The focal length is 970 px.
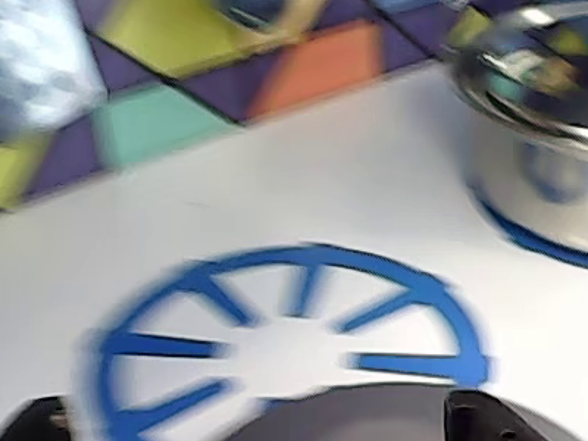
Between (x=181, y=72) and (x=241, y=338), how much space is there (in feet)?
0.40

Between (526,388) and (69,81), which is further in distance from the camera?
(69,81)

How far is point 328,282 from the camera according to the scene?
10.45 inches

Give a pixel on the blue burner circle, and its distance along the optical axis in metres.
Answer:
(296, 337), 0.246 metres

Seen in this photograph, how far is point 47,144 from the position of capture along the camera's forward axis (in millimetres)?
320

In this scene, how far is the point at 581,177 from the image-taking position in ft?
0.82

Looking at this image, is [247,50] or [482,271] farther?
[247,50]

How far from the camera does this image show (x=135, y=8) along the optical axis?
0.31 metres

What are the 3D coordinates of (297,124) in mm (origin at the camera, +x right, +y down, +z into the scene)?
(1, -35, 357)

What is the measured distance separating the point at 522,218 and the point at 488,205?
2.3 cm

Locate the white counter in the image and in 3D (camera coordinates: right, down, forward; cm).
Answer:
(340, 174), at (1.5, -1.5, 32.1)

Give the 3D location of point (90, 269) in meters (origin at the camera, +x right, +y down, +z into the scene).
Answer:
(-0.059, 0.014, 0.283)

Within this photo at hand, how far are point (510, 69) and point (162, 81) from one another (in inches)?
4.72

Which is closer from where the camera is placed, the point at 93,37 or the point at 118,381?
the point at 118,381

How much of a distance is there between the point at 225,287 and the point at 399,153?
92 millimetres

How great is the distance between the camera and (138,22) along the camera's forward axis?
317 mm

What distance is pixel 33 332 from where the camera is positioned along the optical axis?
0.26 metres

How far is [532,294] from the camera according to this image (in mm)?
253

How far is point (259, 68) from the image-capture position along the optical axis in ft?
1.15
